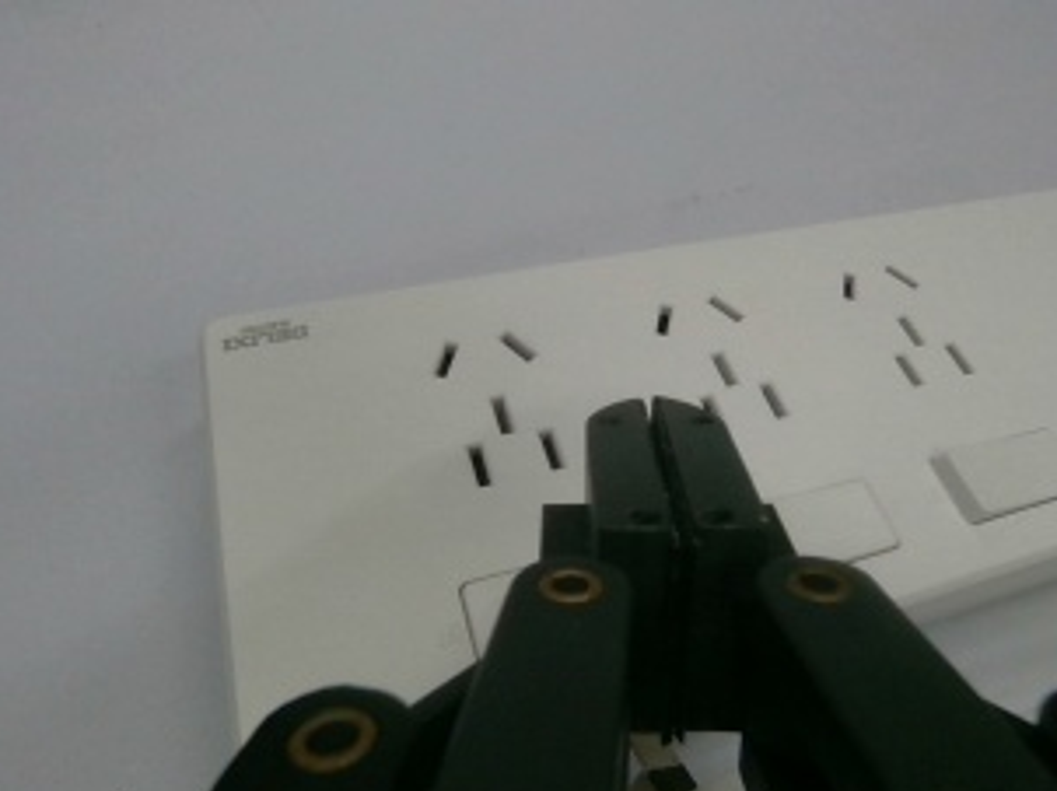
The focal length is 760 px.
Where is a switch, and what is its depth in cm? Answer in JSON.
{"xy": [1009, 474], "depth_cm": 13.8}
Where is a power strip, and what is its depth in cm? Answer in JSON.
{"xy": [995, 407], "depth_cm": 14.8}
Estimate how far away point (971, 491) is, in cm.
13.4
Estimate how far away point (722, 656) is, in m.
0.080
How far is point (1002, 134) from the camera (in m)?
0.248
